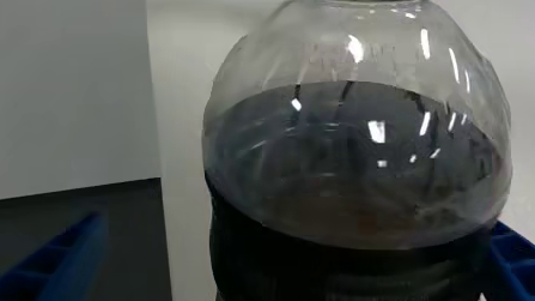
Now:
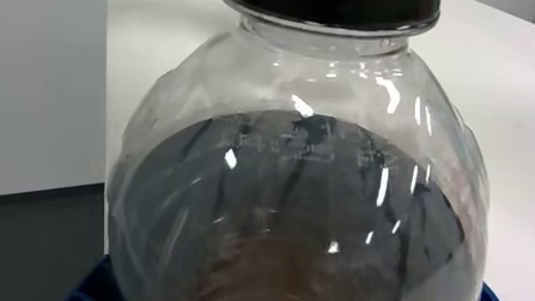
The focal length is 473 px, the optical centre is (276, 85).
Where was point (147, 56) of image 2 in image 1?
[188, 51]
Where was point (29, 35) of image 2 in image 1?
[67, 38]
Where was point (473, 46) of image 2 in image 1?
[506, 31]
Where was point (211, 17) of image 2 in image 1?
[245, 12]
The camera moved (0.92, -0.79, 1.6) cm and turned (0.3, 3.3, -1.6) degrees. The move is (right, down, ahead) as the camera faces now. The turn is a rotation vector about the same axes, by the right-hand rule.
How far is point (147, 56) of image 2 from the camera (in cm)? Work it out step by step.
Same point in image 1: (188, 51)
Lens distortion: small
Without the rotation = (188, 51) rotated by (-0.3, -3.3, 1.6) degrees = (160, 50)
Shift in x = 160 - 147 = 13 px
Pixels from centre = 160 - 276 = -116 px
Depth = (focal length × move right - pixels from centre × move ahead) / shift = (473 × 0.92 - (-116) × 1.6) / 13 = (435.16 - (-185.6)) / 13 = 620.76 / 13 = 47.8 cm
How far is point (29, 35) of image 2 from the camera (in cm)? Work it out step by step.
Same point in image 1: (67, 38)
Lens distortion: small
Without the rotation = (67, 38) rotated by (-0.3, -3.3, 1.6) degrees = (35, 33)
Shift in x = 35 - 29 = 6 px, too small to triangulate
Estimated depth ≈ 125.0 cm
